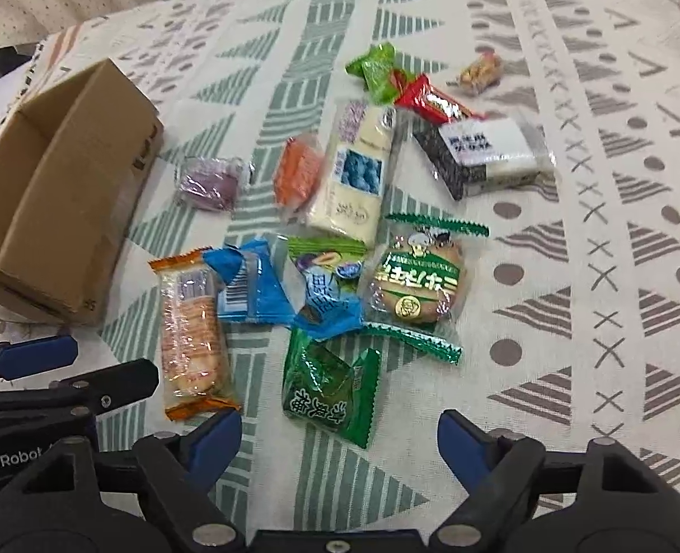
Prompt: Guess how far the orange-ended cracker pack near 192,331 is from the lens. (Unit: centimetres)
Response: Roughly 23cm from the viewpoint.

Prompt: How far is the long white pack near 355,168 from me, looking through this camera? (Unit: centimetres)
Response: 25cm from the camera.

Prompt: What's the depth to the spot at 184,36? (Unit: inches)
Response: It's about 19in away.

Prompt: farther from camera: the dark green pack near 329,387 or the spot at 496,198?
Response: That's the spot at 496,198.

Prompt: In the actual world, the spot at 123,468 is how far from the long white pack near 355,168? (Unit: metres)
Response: It comes to 0.21m.

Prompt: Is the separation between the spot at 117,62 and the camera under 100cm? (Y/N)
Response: Y.

